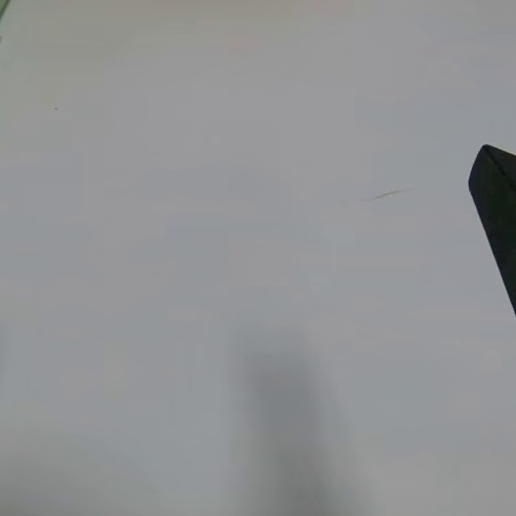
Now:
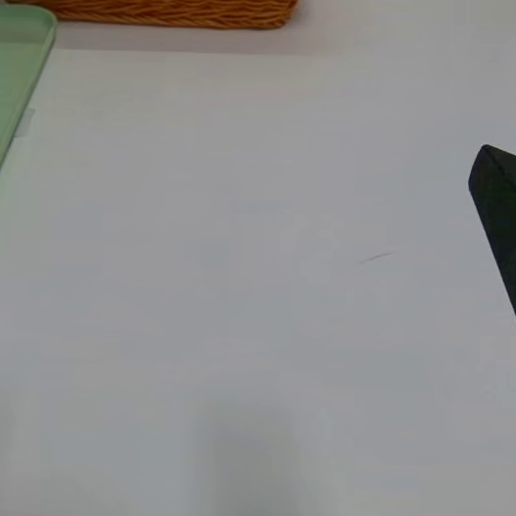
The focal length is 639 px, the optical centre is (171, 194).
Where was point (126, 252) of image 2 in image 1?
[101, 188]
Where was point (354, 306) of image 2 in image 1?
[360, 248]
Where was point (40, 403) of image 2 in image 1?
out of view
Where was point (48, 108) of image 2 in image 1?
[17, 36]
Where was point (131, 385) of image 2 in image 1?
[105, 333]
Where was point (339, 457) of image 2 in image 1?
[347, 415]
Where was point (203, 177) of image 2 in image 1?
[189, 109]
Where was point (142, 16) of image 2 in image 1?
out of view
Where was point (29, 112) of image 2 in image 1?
out of view
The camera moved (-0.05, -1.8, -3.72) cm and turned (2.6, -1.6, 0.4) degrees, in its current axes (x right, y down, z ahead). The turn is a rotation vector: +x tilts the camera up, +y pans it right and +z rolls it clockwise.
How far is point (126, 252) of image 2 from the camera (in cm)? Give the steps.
In image 1: (101, 188)
Lens distortion: small
Without the rotation = (101, 188) rotated by (-2.6, 1.6, -0.4) degrees = (119, 217)
Shift in y = 217 - 252 = -35 px
Pixels from centre = 217 - 194 = 23 px
Depth = (focal length · move down - pixels from centre · move ahead) / shift = (639 · (-1.8) - 23 · (-3.72)) / (-35) = (-1150.2 - (-85.56)) / (-35) = -1064.64 / (-35) = 30.4 cm
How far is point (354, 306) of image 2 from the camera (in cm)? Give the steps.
In image 1: (360, 248)
Lens distortion: small
Without the rotation = (360, 248) rotated by (-2.6, 1.6, -0.4) degrees = (381, 277)
Shift in y = 277 - 306 = -29 px
Pixels from centre = 277 - 194 = 83 px
Depth = (focal length · move down - pixels from centre · move ahead) / shift = (639 · (-1.8) - 83 · (-3.72)) / (-29) = (-1150.2 - (-308.76)) / (-29) = -841.44 / (-29) = 29.0 cm
